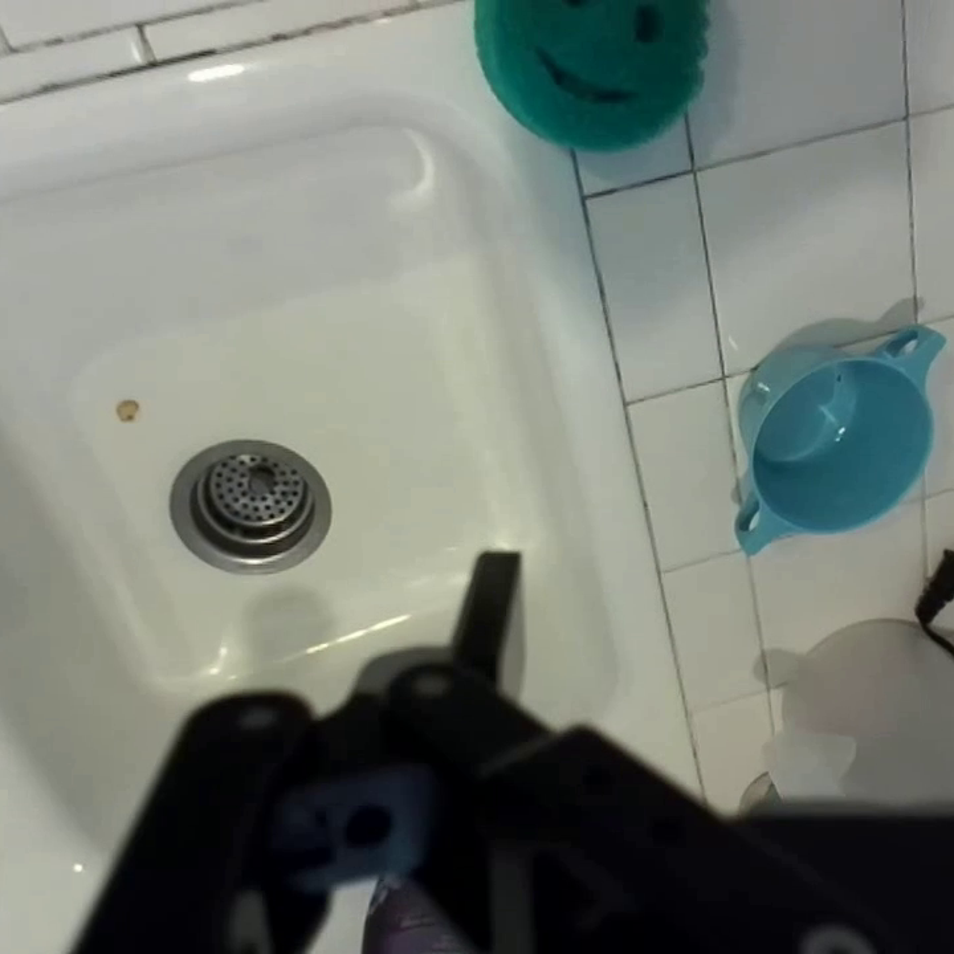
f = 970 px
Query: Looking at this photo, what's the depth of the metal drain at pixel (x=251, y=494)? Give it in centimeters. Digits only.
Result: 71
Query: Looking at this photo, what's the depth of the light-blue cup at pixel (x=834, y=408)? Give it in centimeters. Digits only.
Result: 54
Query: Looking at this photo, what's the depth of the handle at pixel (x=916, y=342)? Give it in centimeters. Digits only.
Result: 48
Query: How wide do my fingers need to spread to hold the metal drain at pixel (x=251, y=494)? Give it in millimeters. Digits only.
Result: 111
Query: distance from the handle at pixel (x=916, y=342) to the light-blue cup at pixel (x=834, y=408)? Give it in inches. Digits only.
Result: 3
